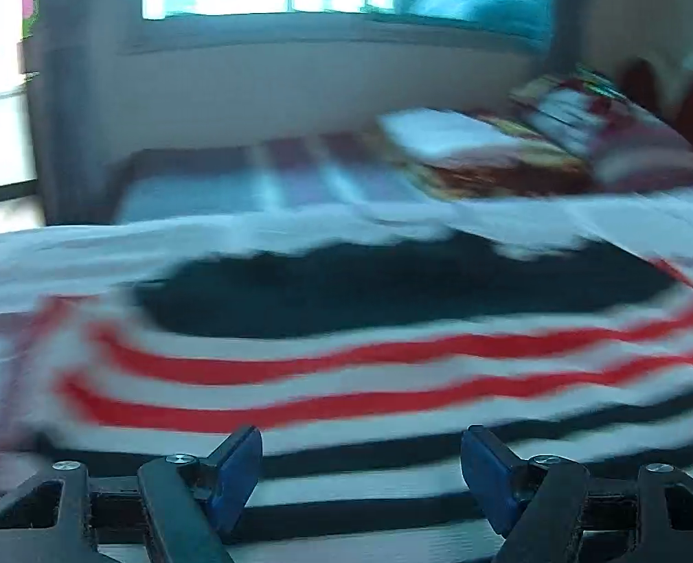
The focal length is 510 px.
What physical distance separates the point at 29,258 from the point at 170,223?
0.13m

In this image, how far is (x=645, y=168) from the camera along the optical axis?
4.362 feet

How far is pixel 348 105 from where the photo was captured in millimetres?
1822

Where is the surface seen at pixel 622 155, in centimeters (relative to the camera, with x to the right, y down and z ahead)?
(81.2, -38.6, 134.4)

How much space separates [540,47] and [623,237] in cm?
175.6

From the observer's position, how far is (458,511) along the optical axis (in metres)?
0.18

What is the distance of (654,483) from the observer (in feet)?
0.26

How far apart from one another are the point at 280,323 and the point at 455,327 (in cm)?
10.0

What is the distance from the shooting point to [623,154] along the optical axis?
4.405 feet

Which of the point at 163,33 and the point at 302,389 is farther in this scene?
the point at 163,33

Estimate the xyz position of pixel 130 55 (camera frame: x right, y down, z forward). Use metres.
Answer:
(-0.738, -0.782, 1.536)

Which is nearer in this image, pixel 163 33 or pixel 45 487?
pixel 45 487

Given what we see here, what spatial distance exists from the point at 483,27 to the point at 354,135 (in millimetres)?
709

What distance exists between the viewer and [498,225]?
0.45m

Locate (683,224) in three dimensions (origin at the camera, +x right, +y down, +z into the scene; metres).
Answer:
(0.382, -0.072, 0.495)

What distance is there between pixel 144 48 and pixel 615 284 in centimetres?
170.1

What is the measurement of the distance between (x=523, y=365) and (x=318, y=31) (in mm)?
1724

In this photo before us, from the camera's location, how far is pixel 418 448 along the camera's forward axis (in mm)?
208

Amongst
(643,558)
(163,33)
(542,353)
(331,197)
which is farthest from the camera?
(163,33)

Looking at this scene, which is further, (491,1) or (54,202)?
(491,1)

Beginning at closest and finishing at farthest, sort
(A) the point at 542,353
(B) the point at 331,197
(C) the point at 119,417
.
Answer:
1. (C) the point at 119,417
2. (A) the point at 542,353
3. (B) the point at 331,197

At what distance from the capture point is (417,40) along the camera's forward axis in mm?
1780

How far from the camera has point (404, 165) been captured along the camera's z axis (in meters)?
1.49
